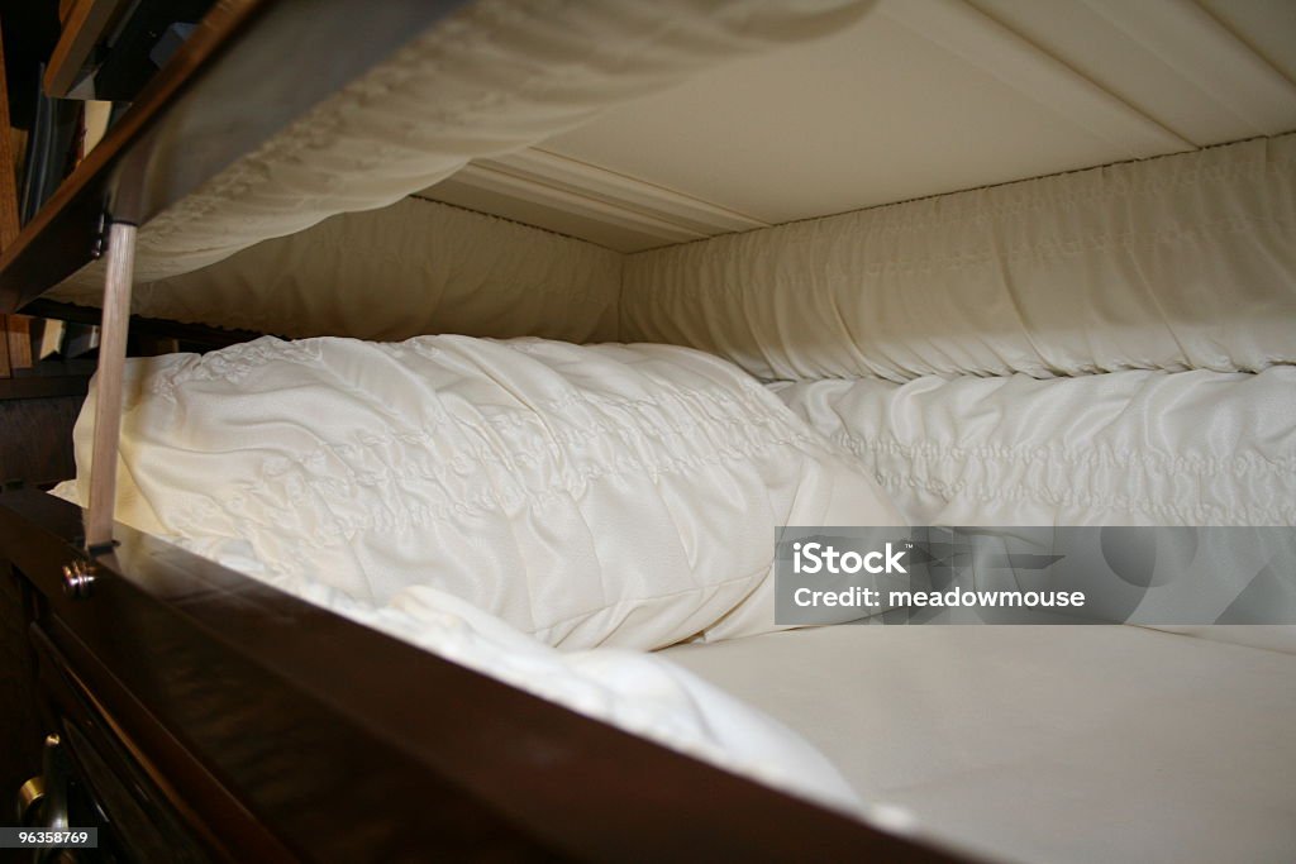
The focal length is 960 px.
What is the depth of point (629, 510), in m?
0.585
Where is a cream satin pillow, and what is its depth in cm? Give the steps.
Pixel: (490, 478)
Endpoints: (75, 439), (899, 518)
Span in the image = √((899 - 75)² + (518 - 439)²) = 828 px
Actual span ≈ 48.0 cm
Distance = focal length · actual span / span in the image = 960 · 48.0 / 828 = 55.7 cm
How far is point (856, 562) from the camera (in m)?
0.685
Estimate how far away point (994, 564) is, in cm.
72.4
